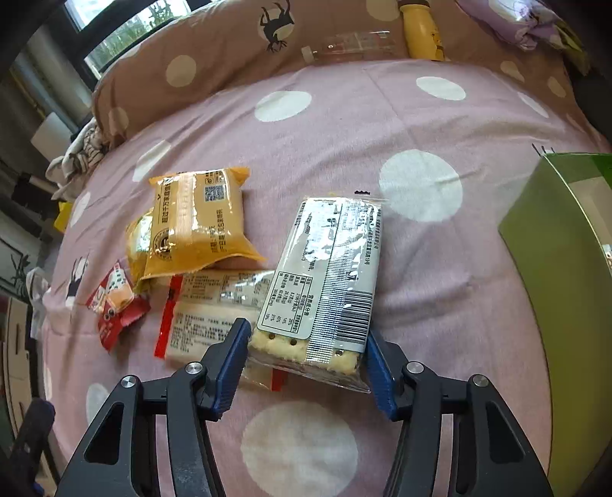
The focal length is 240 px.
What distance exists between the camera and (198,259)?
13.3 centimetres

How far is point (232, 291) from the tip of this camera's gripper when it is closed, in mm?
49

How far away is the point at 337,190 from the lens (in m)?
0.17

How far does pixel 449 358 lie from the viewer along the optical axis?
0.10 meters

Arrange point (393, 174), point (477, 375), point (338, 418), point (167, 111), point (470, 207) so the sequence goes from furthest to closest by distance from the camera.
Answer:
point (167, 111) > point (393, 174) > point (470, 207) > point (338, 418) > point (477, 375)

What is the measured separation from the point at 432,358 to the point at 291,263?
93mm

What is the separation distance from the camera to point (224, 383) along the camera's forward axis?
74mm

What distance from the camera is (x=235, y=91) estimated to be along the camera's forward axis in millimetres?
288

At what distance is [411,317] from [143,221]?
206mm

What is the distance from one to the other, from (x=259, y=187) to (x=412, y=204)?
118 millimetres

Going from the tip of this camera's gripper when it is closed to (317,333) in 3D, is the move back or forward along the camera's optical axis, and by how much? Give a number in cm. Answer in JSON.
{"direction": "back", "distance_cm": 2.8}

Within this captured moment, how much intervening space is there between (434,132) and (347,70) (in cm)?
18.6

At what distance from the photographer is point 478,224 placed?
12.9 cm

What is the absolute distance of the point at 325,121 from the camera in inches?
7.98

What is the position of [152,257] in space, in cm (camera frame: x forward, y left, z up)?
(12.8, 9.6, 0.3)

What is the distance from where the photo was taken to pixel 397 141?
0.566 feet

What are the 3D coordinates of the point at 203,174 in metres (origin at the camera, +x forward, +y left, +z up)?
(0.155, 0.075, 0.064)

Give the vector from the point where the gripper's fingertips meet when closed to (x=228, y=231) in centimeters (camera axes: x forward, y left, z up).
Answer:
(1.2, 4.8, 5.5)

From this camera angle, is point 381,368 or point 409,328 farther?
point 409,328

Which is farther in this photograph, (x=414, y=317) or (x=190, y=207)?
(x=190, y=207)

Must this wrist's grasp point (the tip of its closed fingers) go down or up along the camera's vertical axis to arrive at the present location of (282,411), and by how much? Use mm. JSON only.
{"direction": "down", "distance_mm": 47}

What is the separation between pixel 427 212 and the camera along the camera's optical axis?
0.14 meters

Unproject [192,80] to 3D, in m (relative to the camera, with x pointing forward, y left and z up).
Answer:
(0.317, 0.214, 0.349)

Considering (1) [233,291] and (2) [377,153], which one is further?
(2) [377,153]

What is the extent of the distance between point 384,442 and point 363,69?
40.4 cm

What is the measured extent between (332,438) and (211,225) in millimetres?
144

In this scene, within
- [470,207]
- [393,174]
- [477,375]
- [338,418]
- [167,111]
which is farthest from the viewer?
[167,111]
